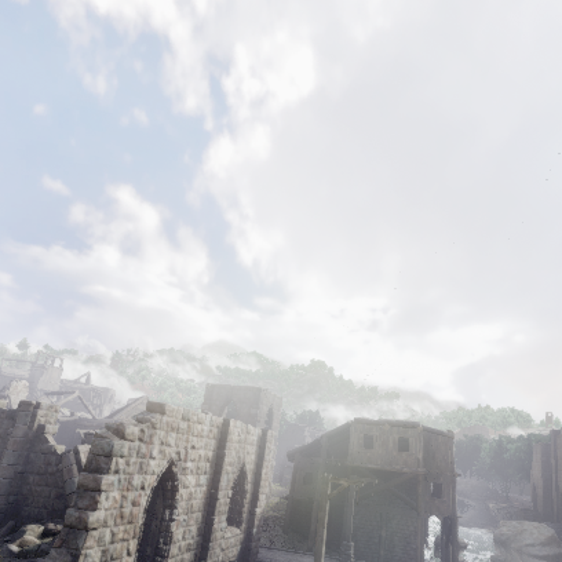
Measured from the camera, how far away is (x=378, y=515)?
27714 mm

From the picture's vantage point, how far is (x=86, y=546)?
37.5ft

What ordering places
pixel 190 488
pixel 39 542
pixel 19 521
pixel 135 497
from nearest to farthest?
pixel 135 497 < pixel 190 488 < pixel 39 542 < pixel 19 521

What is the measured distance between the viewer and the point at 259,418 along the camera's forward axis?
4105 cm

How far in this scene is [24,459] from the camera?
21.3 metres

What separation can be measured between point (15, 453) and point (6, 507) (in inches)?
93.4

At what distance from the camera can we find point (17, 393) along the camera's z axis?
4658cm

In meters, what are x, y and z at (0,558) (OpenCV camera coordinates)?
(-10.17, 10.34, 16.09)

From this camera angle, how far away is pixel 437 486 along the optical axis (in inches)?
1393

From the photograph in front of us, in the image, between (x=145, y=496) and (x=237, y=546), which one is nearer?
(x=145, y=496)

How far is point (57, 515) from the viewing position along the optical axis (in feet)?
65.1

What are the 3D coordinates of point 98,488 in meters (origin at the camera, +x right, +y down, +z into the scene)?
(-4.92, 5.79, 11.95)

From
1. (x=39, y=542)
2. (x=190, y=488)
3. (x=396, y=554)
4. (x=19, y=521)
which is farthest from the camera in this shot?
(x=396, y=554)

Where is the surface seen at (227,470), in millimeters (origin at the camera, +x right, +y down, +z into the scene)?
(-2247, 8465, 18690)

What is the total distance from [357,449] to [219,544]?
12.9m

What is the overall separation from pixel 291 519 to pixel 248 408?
1116 cm

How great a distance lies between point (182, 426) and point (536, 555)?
1546 inches

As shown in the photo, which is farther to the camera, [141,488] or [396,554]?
[396,554]

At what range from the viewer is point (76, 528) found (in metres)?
11.5

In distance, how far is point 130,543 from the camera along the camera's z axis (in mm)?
13064

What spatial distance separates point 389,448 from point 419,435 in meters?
2.18

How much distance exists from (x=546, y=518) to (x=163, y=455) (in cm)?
6532

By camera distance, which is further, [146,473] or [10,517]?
[10,517]
